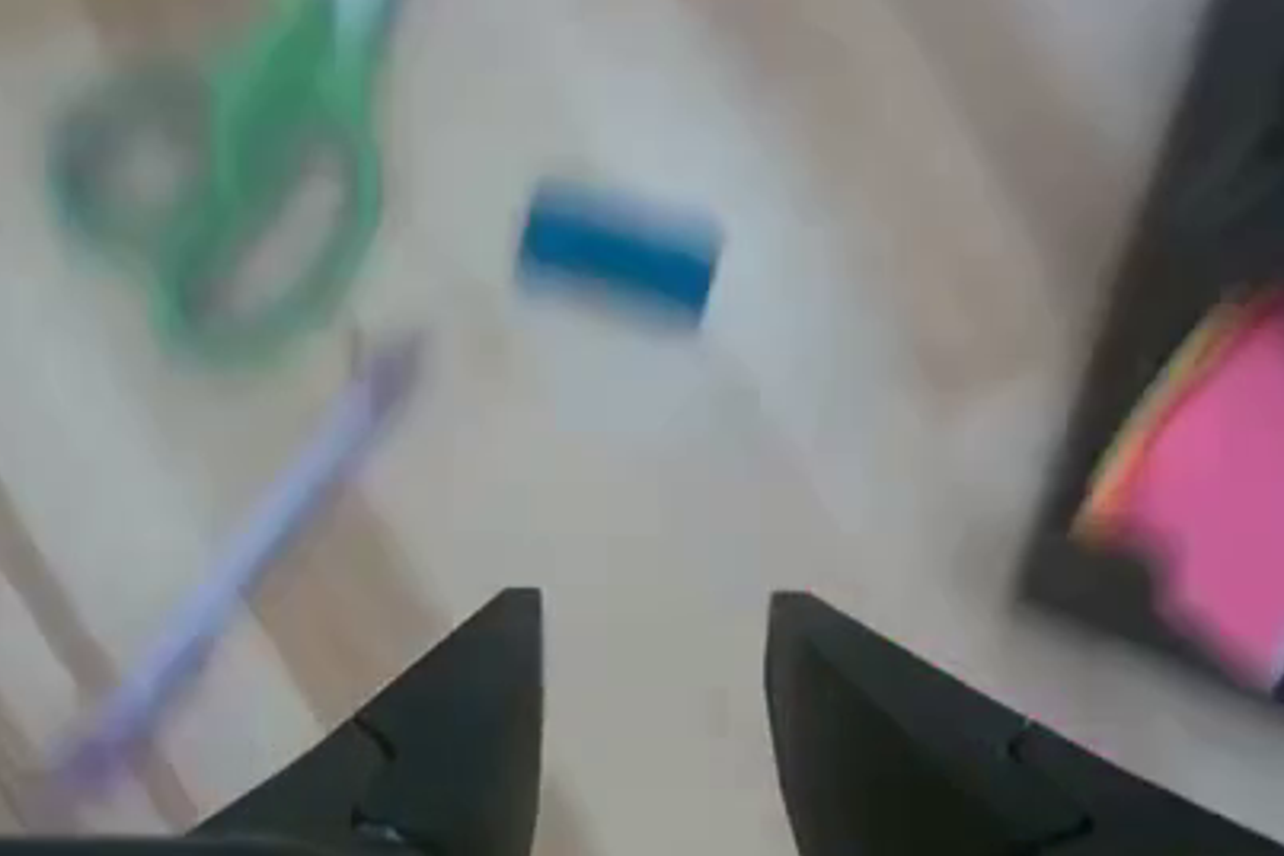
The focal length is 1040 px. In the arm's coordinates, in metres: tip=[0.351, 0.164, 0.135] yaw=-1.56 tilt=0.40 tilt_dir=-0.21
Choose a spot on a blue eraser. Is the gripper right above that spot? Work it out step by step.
Blue eraser: pixel (614, 247)
Spot straight below the gripper: (547, 543)
Error right in the picture ≈ 0.018 m
Error up in the picture ≈ 0.076 m
Picture right, in the arm's axes = (cos(yaw), sin(yaw)) = (cos(-1.56), sin(-1.56)) = (0.011, -1.000)
Picture up, in the arm's axes = (-sin(yaw), cos(yaw)) = (1.000, 0.011)
Move = error right × picture right + error up × picture up = 0.018 × (0.011, -1.000) + 0.076 × (1.000, 0.011) = (0.076, -0.017) m
Goal = tip + move = (0.351, 0.164) + (0.076, -0.017) = (0.427, 0.147) m
Length of the move = √(0.076² + (-0.017)²) = 0.078 m
Lined up (within 0.02 m)? 0.078 ≥ 0.02, so no
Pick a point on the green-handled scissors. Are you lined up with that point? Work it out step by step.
Green-handled scissors: pixel (231, 122)
Spot straight below the gripper: (547, 543)
Error right in the picture ≈ -0.078 m
Error up in the picture ≈ 0.104 m
Picture right, in the arm's axes = (cos(yaw), sin(yaw)) = (cos(-1.56), sin(-1.56)) = (0.011, -1.000)
Picture up, in the arm's axes = (-sin(yaw), cos(yaw)) = (1.000, 0.011)
Move = error right × picture right + error up × picture up = -0.078 × (0.011, -1.000) + 0.104 × (1.000, 0.011) = (0.103, 0.079) m
Goal = tip + move = (0.351, 0.164) + (0.103, 0.079) = (0.454, 0.243) m
Length of the move = √(0.103² + 0.079²) = 0.130 m
Lined up (within 0.02 m)? 0.130 ≥ 0.02, so no
